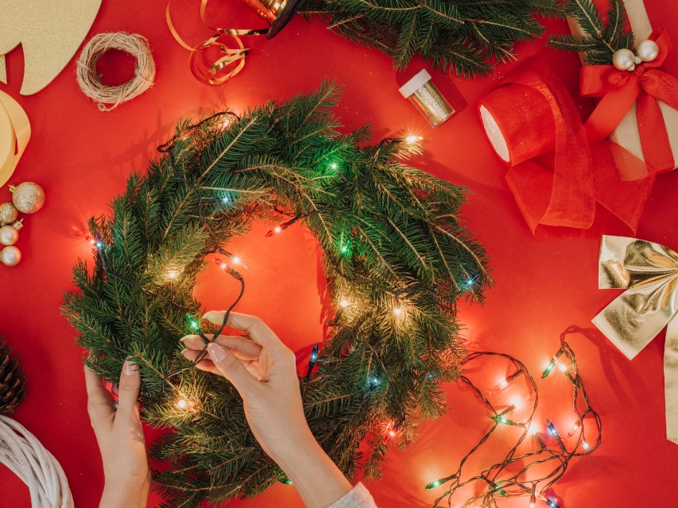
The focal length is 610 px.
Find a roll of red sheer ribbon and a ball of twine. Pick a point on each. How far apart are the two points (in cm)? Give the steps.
Roll of red sheer ribbon: at (556, 159), depth ≈ 65.2 cm
Ball of twine: at (118, 90), depth ≈ 65.2 cm
Offset in the image plane ≈ 47.2 cm
Depth offset = 65.2 − 65.2 = 0.0 cm
Distance = √(offset in the image plane² + depth offset²) = √(47.2² + 0.0²) = 47.2 cm
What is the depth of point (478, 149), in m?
0.693
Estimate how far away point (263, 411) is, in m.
0.571
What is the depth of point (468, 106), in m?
0.690
